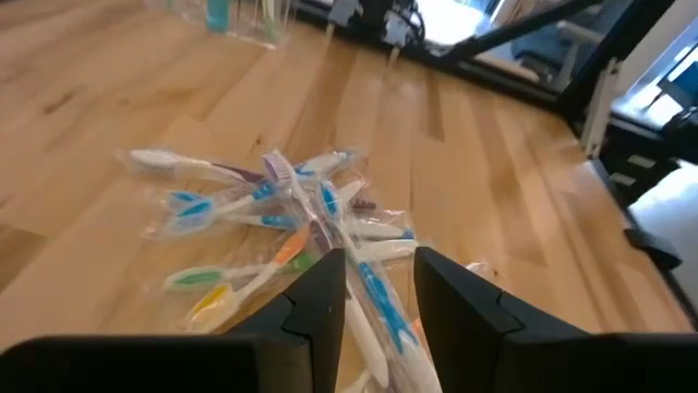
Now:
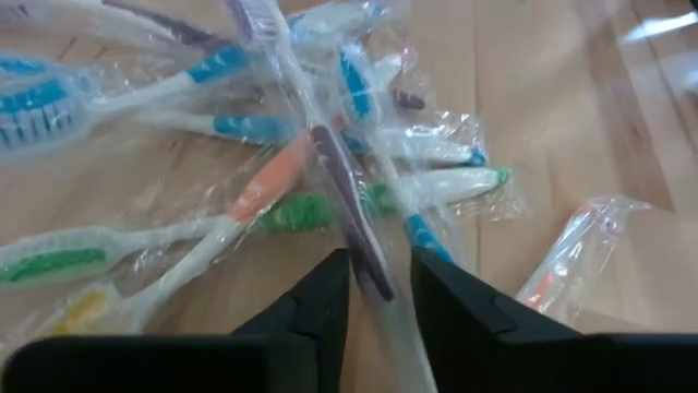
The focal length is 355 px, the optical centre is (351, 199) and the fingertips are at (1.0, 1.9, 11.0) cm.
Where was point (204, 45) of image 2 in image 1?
[258, 182]
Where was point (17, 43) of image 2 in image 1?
[167, 184]
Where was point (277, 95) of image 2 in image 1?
[291, 206]
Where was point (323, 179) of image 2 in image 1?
[317, 245]
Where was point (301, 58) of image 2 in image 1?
[305, 186]
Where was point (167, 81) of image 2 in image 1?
[242, 199]
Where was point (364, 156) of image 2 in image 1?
[335, 234]
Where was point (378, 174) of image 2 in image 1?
[343, 243]
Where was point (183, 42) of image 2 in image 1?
[248, 181]
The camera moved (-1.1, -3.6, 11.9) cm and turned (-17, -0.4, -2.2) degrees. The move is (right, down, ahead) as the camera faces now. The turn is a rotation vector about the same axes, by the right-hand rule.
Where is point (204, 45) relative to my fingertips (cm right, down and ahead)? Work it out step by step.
In image 1: (258, 182)
Lens distortion: small
Corrected for the turn = (258, 182) rotated by (17, 0.4, 2.2) degrees = (258, 68)
Disparity in x = 258 − 204 = 54 px
Pixels from centre = 258 − 351 = -93 px
Depth = (focal length × move right − pixels from centre × move ahead) ÷ disparity = (355 × (-1.1) − (-93) × 11.9) ÷ 54 = (-390.5 − (-1106.7)) ÷ 54 = 716.2 ÷ 54 = 13.3 cm
Right of the camera ≈ -5.6 cm
Down from the camera ≈ -5.9 cm
Offset = (right, down, depth) − fingertips = (-5.6, -5.9, 13.3) − (1.0, 1.9, 11.0) = (-6.6, -7.8, 2.3) cm
Would closing now pinch that exact spot? no
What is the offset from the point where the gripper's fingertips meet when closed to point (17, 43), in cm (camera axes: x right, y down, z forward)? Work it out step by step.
In image 1: (167, 184)
Lens distortion: small
Corrected for the turn = (167, 184) rotated by (17, 0.4, 2.2) degrees = (162, 66)
Disparity in x = 162 − 17 = 145 px
Pixels from centre = 162 − 351 = -189 px
Depth = (focal length × move right − pixels from centre × move ahead) ÷ disparity = (355 × (-1.1) − (-189) × 11.9) ÷ 145 = (-390.5 − (-2249.1)) ÷ 145 = 1858.6 ÷ 145 = 12.8 cm
Right of the camera ≈ -12.2 cm
Down from the camera ≈ -5.7 cm
Offset = (right, down, depth) − fingertips = (-12.2, -5.7, 12.8) − (1.0, 1.9, 11.0) = (-13.2, -7.6, 1.8) cm
Would closing now pinch that exact spot? no
